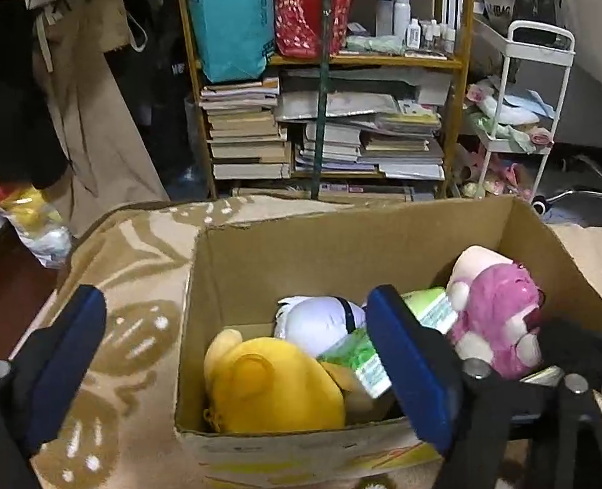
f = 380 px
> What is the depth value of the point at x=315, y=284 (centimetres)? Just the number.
28.7
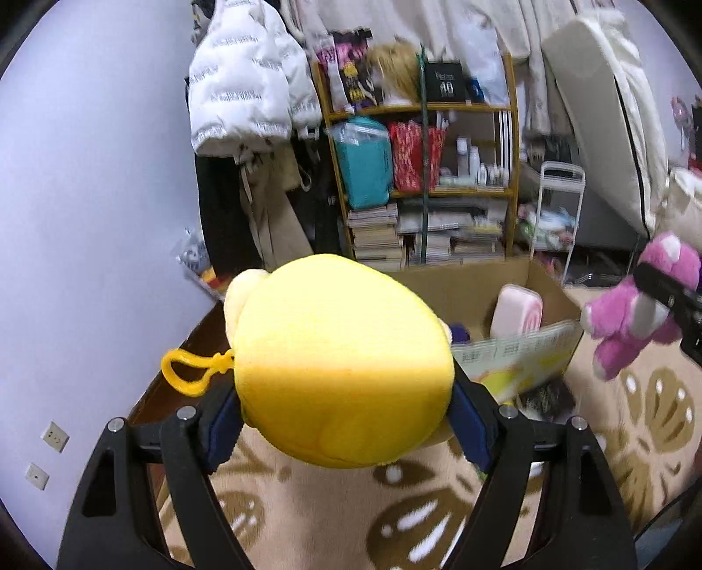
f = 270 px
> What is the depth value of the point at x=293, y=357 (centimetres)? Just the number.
8.3
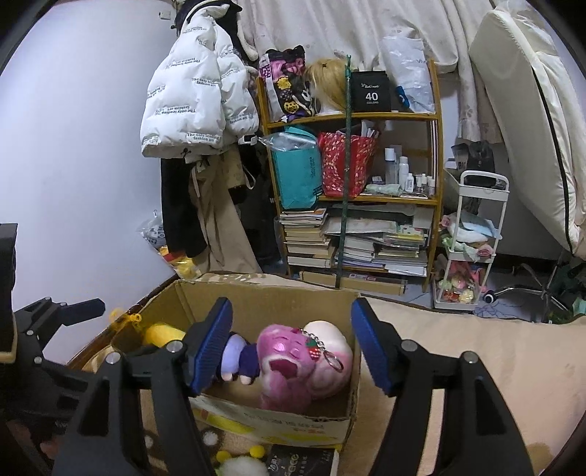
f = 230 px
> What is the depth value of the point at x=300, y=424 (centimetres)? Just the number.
11.3
